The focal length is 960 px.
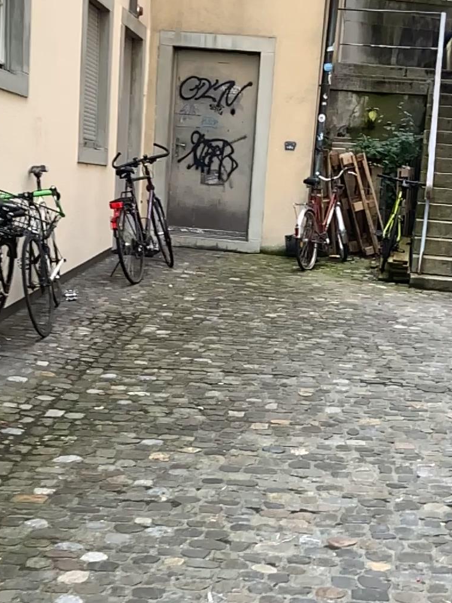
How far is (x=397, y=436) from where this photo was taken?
4673mm

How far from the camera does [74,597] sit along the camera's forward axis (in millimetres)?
3016

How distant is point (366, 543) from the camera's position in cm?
346

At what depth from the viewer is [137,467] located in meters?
4.14

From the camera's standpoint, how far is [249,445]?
14.7 ft

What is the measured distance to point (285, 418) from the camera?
193 inches
